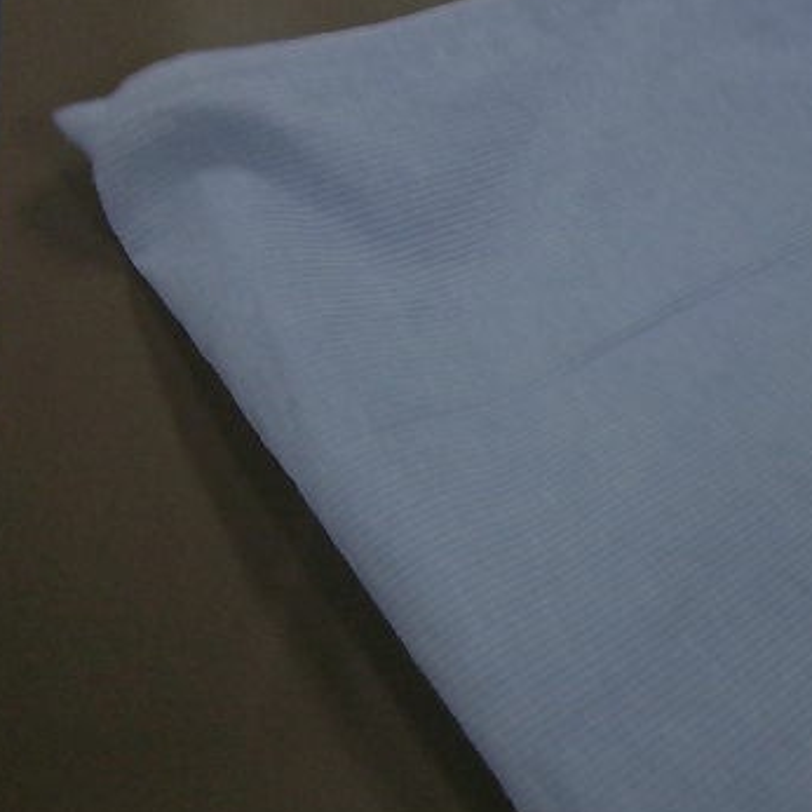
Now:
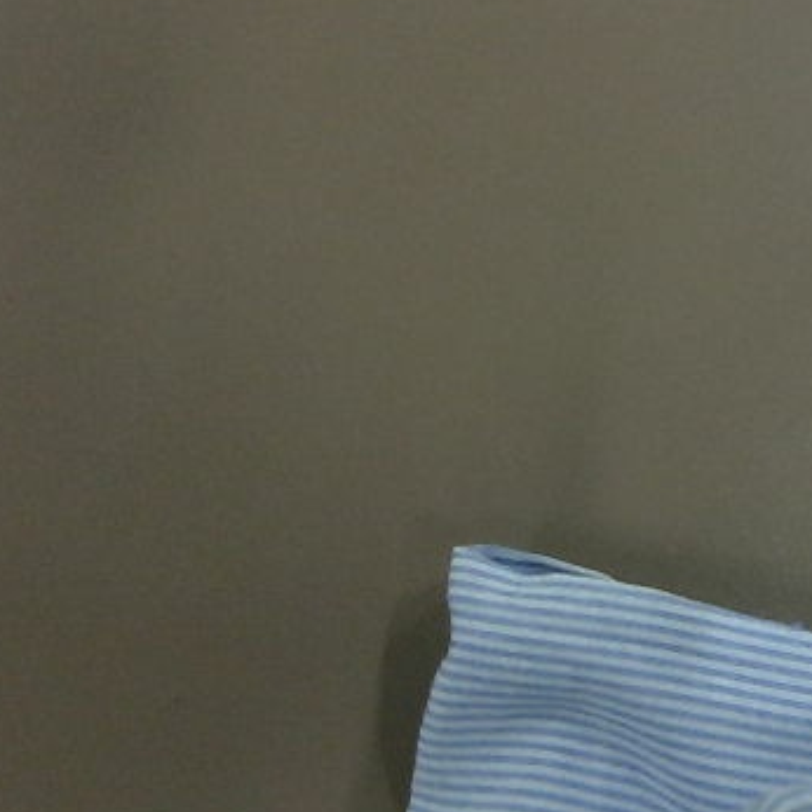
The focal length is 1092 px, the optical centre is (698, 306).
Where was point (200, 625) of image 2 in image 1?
[562, 685]
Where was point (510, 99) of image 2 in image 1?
[569, 244]
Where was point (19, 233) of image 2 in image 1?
[291, 468]
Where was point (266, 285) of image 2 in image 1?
[479, 440]
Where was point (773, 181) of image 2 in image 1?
[767, 240]
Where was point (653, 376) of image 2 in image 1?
[757, 406]
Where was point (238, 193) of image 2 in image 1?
[424, 381]
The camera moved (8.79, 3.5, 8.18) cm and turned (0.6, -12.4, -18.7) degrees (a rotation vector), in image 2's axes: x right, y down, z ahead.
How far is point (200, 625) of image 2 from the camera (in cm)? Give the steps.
Match in image 1: (562, 685)
Lens distortion: small
With the camera's turn undone = (562, 685) rotated by (-0.6, 12.4, 18.7) degrees = (680, 667)
Shift in x = 680 − 200 = 480 px
Pixels from centre = 680 − 698 = -18 px
Depth = (focal length × move right − pixels from centre × move ahead) / shift = (1092 × 8.79 − (-18) × 8.18) / 480 = (9598.68 − (-147.24)) / 480 = 9745.92 / 480 = 20.3 cm
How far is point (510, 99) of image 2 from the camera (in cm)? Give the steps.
Match in image 1: (569, 244)
Lens distortion: small
With the camera's turn undone = (569, 244) rotated by (-0.6, 12.4, 18.7) degrees = (827, 256)
Shift in x = 827 − 510 = 317 px
Pixels from centre = 827 − 698 = 129 px
Depth = (focal length × move right − pixels from centre × move ahead) / shift = (1092 × 8.79 − 129 × 8.18) / 317 = (9598.68 − 1055.22) / 317 = 8543.46 / 317 = 27.0 cm
